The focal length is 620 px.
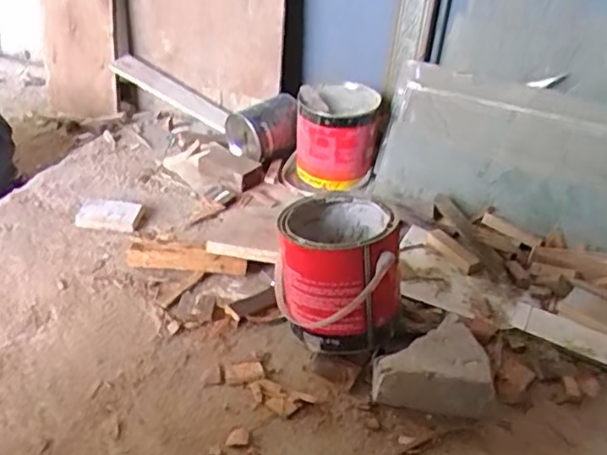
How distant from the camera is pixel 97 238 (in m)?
0.99

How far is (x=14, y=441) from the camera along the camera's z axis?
0.68 m

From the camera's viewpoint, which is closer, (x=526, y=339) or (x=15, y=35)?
(x=526, y=339)

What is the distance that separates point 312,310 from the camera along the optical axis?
0.77 metres

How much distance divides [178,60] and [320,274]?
0.75 metres

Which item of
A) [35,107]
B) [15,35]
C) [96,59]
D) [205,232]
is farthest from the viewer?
[15,35]

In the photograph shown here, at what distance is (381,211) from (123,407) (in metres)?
0.39

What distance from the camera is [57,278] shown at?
914 mm

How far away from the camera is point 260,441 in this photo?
0.70 meters

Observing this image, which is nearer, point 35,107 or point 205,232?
point 205,232

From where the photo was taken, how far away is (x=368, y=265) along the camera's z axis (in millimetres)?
732

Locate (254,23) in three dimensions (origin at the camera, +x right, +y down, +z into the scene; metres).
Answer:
(-0.099, -0.408, 1.245)

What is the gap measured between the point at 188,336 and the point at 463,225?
498 millimetres

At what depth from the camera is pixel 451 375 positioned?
2.379 ft

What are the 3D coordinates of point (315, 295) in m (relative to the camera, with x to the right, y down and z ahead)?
(0.015, 0.082, 0.753)

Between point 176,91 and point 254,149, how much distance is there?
0.25 m

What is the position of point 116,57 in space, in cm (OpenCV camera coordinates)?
(-39.6, -35.9, 131.9)

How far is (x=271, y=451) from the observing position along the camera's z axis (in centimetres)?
69.6

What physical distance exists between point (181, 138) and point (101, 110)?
0.739 ft

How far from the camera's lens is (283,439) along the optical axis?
2.345 ft

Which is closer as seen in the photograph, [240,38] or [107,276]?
[107,276]

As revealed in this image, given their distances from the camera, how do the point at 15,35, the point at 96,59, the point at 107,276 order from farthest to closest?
the point at 15,35 > the point at 96,59 > the point at 107,276

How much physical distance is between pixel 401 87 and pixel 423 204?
23.8 cm
